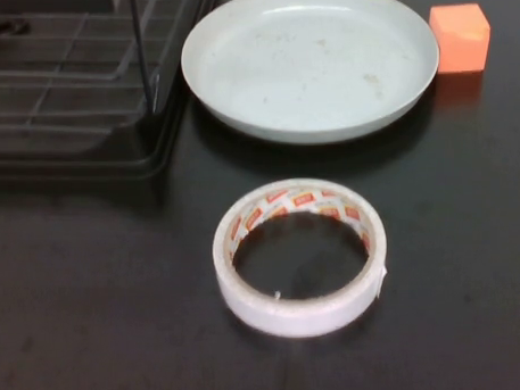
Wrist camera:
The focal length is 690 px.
1. Real-world size check: is the small orange block located at (x=461, y=28) or the tape roll larger?
[1] the small orange block
[2] the tape roll
[2] the tape roll
2. For the tape roll, the stationary target, which direction must the small orange block located at (x=461, y=28) be moved horizontally in the image?
[1] left
[2] right
[1] left
3. Suppose the tape roll doesn't move. Would the small orange block located at (x=461, y=28) have to travel farther from the camera or closer to the camera to reach it?
[1] farther
[2] closer
[2] closer
4. To drag the small orange block located at (x=461, y=28) across to the tape roll, does it go up or down in the image?
[1] down
[2] up
[1] down
